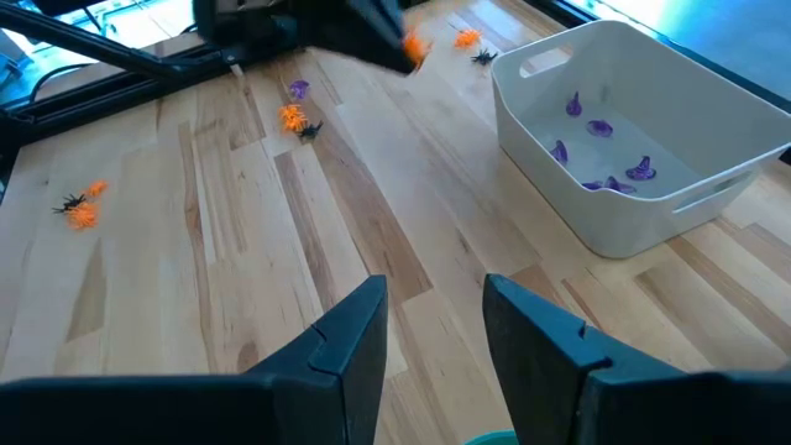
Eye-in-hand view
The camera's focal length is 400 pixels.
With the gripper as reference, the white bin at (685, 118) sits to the right.
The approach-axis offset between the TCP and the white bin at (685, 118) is 25.1 centimeters.
